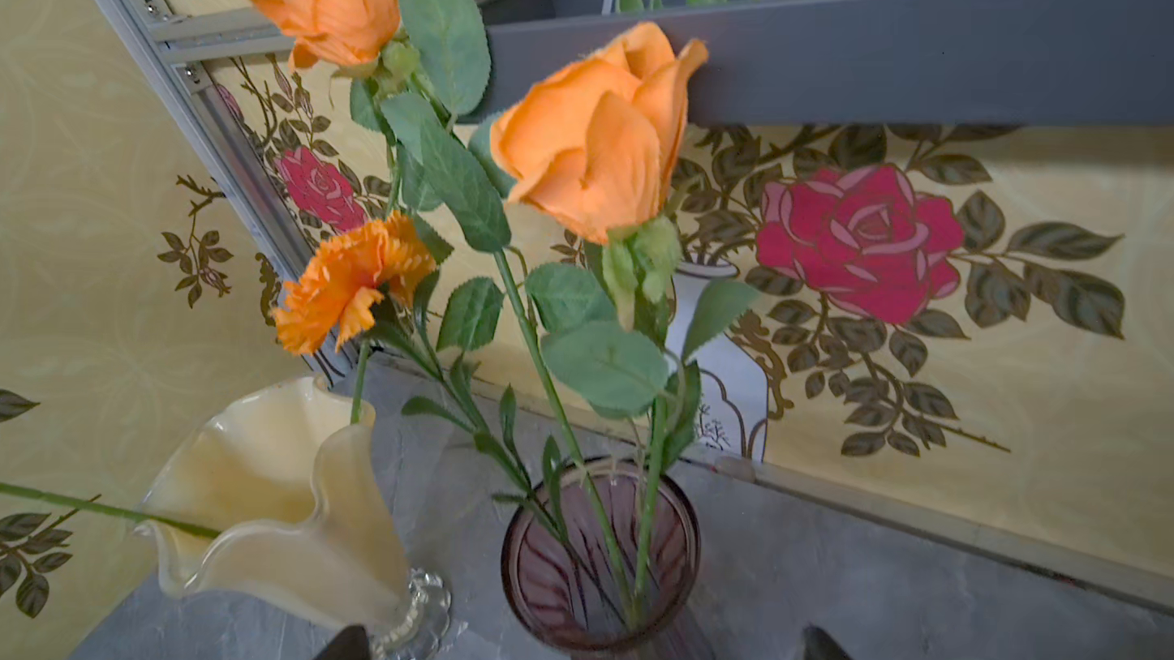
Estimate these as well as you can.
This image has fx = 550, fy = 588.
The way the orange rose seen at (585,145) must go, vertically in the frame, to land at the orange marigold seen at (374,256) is down.
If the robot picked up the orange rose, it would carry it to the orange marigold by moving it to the left in the frame.
